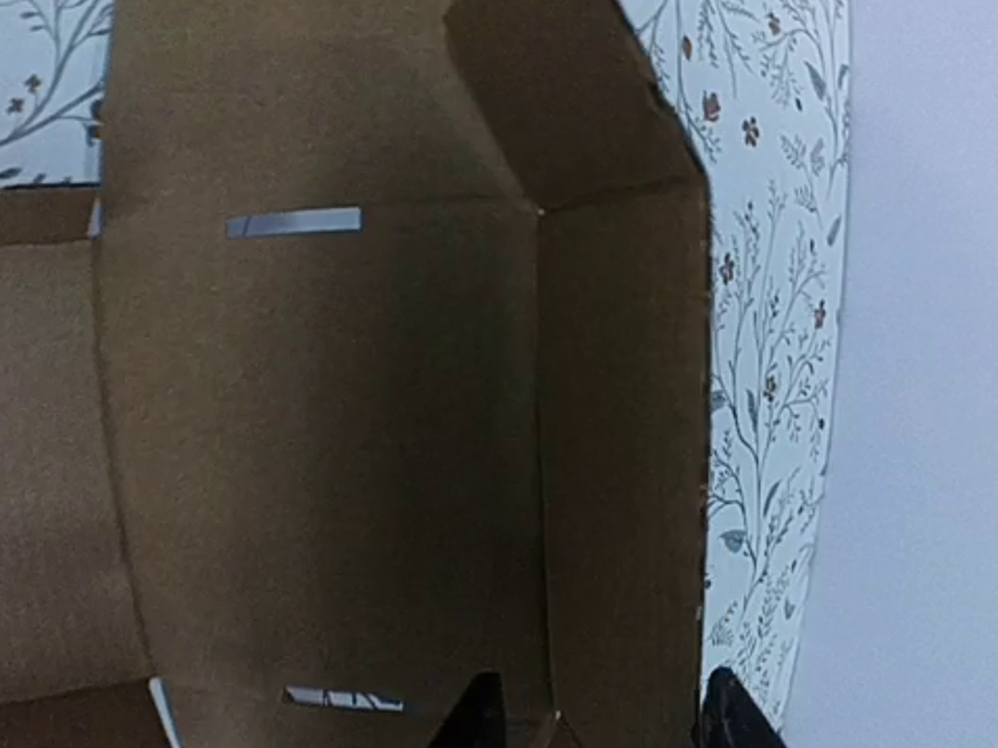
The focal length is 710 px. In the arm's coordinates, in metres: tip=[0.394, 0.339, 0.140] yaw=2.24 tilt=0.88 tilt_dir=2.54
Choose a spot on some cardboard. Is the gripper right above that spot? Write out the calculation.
Cardboard: at (390, 459)
Where the gripper would land: (309, 523)
Offset right in the image: about 0.016 m
Offset up in the image: about 0.015 m
Image right, in the arm's axes = (cos(yaw), sin(yaw)) = (cos(2.24), sin(2.24)) = (-0.620, 0.784)
Image up, in the arm's axes = (-sin(yaw), cos(yaw)) = (-0.784, -0.620)
Move = offset right * image right + offset up * image up = 0.016 * (-0.620, 0.784) + 0.015 * (-0.784, -0.620) = (-0.022, 0.003) m
Goal = tip + move = (0.394, 0.339) + (-0.022, 0.003) = (0.372, 0.342) m
Length of the move = sqrt((-0.022)^2 + 0.003^2) = 0.022 m
Lined up (within 0.02 m)? 0.022 >= 0.02, so no
